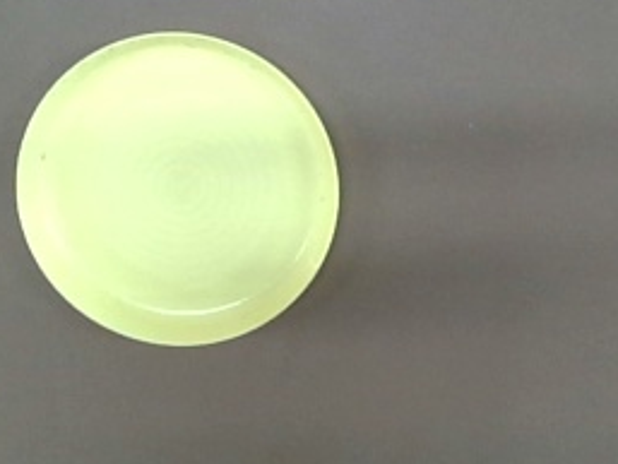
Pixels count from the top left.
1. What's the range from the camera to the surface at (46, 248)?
0.548 meters
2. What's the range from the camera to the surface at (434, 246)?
0.559 meters
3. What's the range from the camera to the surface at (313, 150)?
0.533 meters
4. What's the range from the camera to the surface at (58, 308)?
0.573 meters
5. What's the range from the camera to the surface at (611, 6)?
0.521 meters
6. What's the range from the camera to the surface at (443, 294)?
0.567 meters
